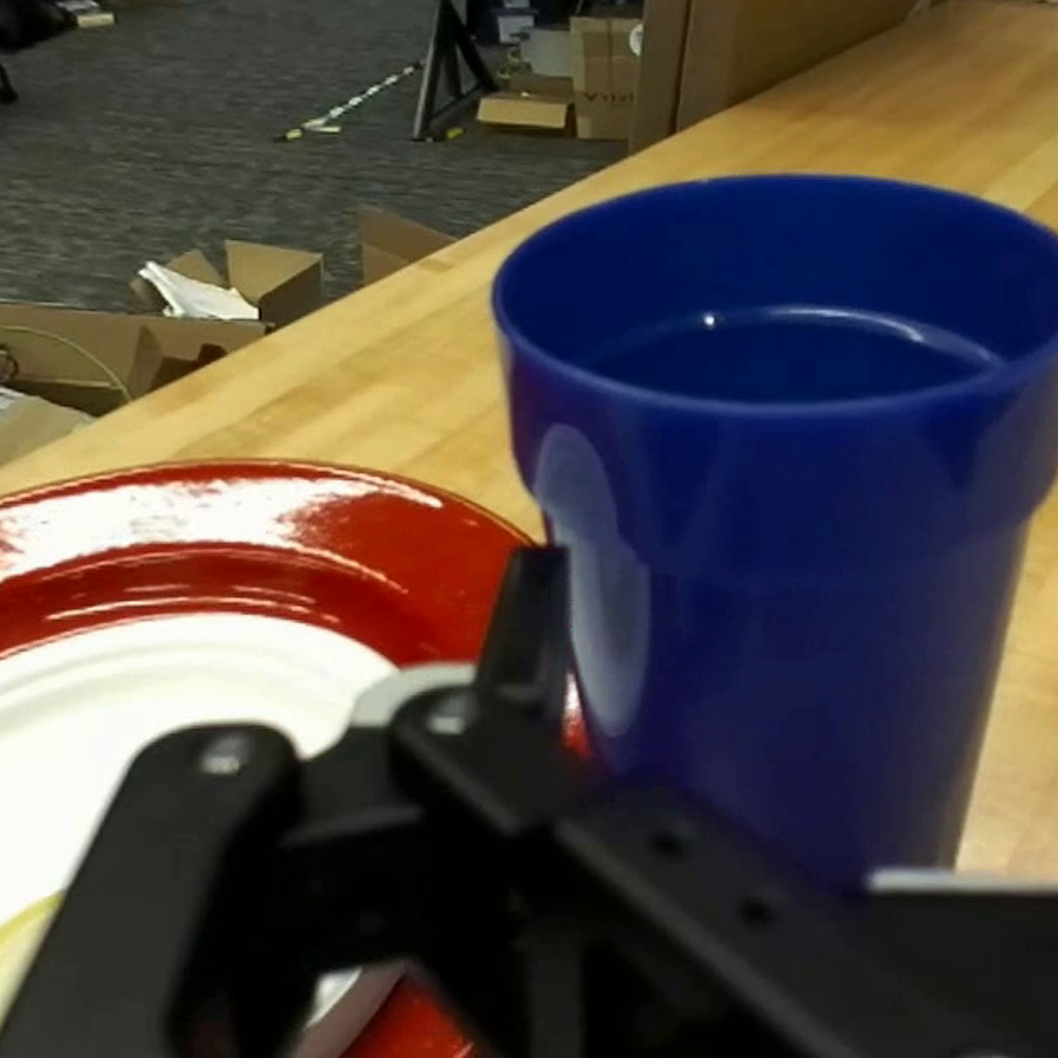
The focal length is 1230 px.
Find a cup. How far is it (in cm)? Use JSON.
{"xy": [798, 605], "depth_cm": 16.5}
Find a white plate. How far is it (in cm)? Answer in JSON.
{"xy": [29, 721], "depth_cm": 29.7}
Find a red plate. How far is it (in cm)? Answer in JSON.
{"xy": [429, 539], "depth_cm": 34.6}
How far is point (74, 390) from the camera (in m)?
2.514
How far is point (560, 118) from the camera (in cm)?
421.0
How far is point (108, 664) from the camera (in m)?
0.305
